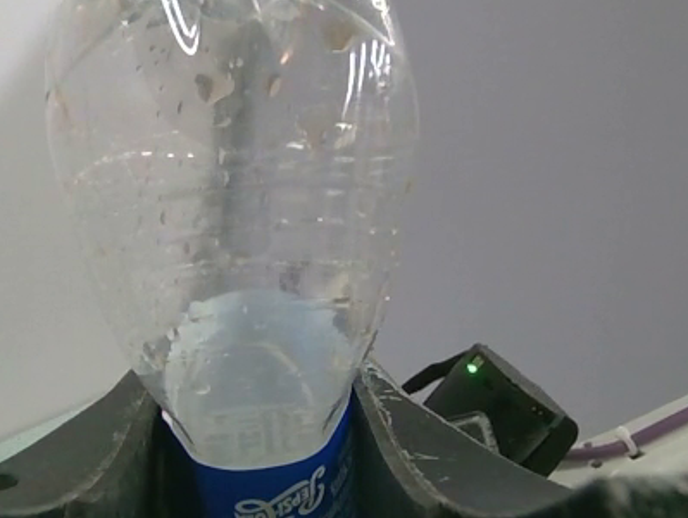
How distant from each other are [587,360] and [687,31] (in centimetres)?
35.0

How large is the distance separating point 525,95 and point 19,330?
65.9 cm

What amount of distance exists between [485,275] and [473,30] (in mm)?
281

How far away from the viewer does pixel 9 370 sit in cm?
81.6

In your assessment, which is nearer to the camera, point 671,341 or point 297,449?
point 297,449

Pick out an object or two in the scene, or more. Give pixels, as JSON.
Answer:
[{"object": "clear bottle", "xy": [231, 202]}]

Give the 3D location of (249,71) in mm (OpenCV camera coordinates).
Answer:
(-16, -31, 110)

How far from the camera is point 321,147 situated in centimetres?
11.2

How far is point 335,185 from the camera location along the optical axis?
0.113 metres

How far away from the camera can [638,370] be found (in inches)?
29.52

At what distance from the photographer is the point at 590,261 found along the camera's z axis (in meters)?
0.748

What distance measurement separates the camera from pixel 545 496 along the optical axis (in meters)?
0.072

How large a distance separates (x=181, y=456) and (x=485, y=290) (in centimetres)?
76.4

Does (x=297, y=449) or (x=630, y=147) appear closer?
(x=297, y=449)

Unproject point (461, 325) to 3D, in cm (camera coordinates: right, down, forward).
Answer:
(14.8, 8.5, 88.0)

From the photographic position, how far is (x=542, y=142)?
2.429 feet

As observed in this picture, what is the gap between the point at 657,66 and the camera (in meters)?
0.652

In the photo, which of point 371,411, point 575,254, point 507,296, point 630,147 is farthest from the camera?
point 507,296
